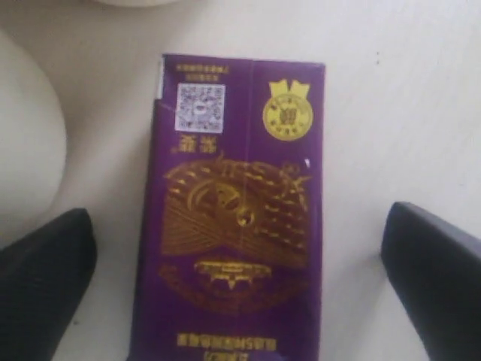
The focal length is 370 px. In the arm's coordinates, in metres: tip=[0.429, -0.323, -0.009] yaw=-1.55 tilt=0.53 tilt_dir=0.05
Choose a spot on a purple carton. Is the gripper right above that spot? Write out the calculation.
Purple carton: pixel (237, 203)
Where the gripper would land: (244, 262)
Error right in the picture ≈ -0.003 m
Error up in the picture ≈ 0.017 m
Picture right, in the arm's axes = (cos(yaw), sin(yaw)) = (cos(-1.55), sin(-1.55)) = (0.021, -1.000)
Picture up, in the arm's axes = (-sin(yaw), cos(yaw)) = (1.000, 0.021)
Move = error right * picture right + error up * picture up = -0.003 * (0.021, -1.000) + 0.017 * (1.000, 0.021) = (0.017, 0.003) m
New position = tip + move = (0.429, -0.323) + (0.017, 0.003) = (0.446, -0.320) m
Distance to move = sqrt(0.017^2 + 0.003^2) = 0.017 m
Lined up (within 0.02 m)? 0.017 < 0.02, so yes
